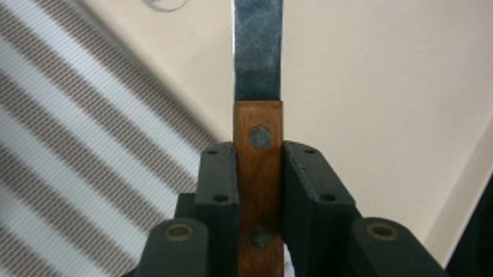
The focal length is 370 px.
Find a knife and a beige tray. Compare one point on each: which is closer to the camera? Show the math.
Knife: at (254, 5), depth ≈ 9.0 cm
Beige tray: at (425, 23), depth ≈ 26.7 cm
Comparison: 9.0 < 26.7
Answer: knife
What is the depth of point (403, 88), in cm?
24.3
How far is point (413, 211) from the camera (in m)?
0.22
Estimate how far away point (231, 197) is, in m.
0.07
